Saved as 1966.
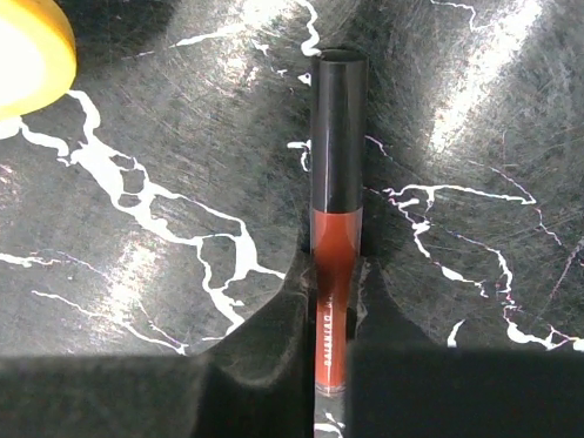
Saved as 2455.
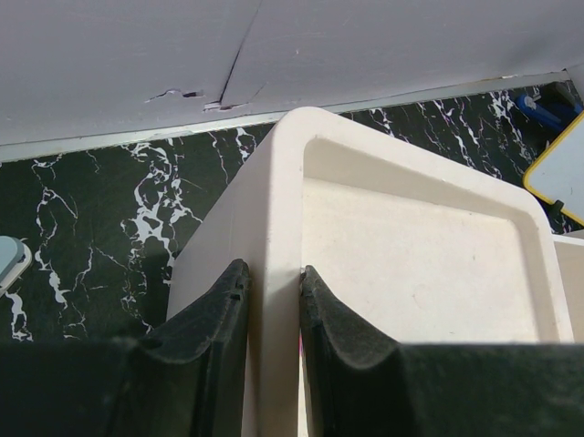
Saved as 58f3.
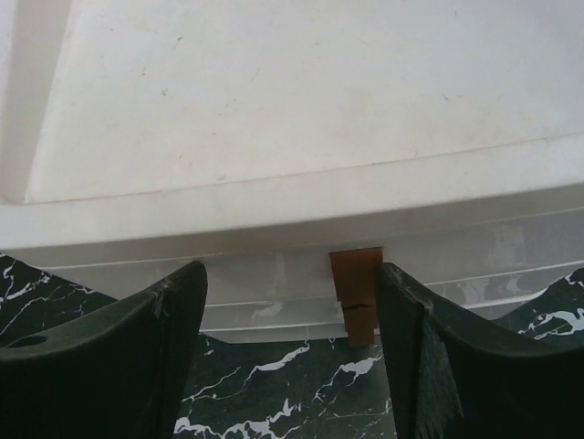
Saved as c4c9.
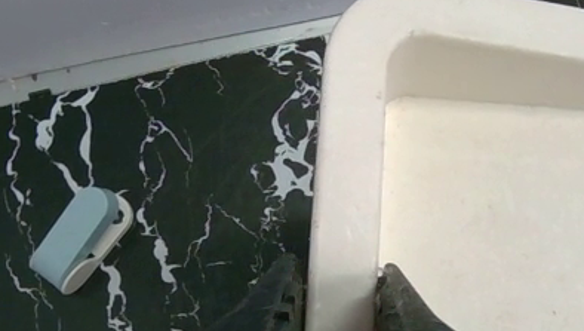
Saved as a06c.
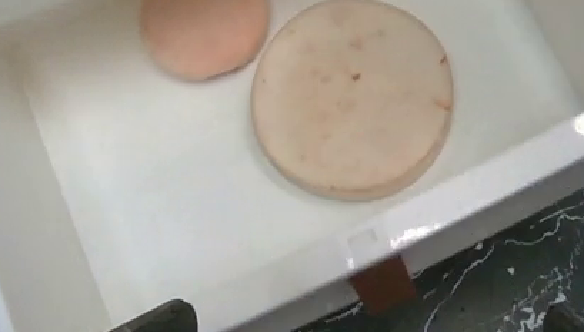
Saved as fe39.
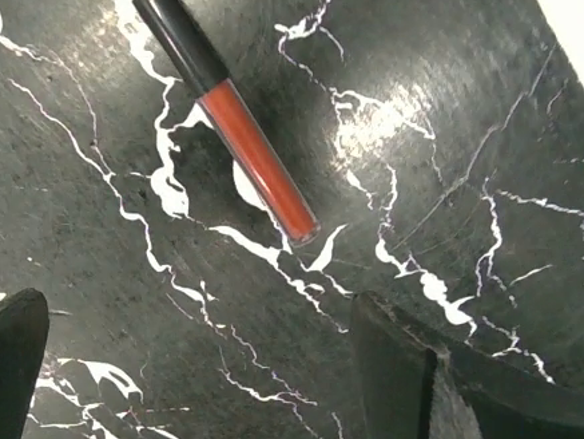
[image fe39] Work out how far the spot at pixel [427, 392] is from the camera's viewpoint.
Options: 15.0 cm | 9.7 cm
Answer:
9.7 cm
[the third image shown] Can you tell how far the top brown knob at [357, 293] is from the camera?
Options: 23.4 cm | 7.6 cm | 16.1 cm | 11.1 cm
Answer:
16.1 cm
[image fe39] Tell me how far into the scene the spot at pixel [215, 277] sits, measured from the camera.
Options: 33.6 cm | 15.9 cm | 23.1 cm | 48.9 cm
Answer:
23.1 cm
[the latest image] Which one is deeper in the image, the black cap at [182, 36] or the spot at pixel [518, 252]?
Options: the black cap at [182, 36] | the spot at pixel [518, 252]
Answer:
the spot at pixel [518, 252]
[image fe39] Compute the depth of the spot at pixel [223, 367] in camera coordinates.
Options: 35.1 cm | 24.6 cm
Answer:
24.6 cm
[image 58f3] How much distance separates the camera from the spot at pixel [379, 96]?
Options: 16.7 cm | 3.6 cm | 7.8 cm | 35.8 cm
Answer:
16.7 cm
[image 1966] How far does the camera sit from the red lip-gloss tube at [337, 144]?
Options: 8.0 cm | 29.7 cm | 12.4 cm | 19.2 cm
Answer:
12.4 cm
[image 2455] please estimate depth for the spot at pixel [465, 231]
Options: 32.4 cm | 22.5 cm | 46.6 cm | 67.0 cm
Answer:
22.5 cm
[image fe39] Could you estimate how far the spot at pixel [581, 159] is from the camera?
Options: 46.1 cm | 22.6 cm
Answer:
22.6 cm
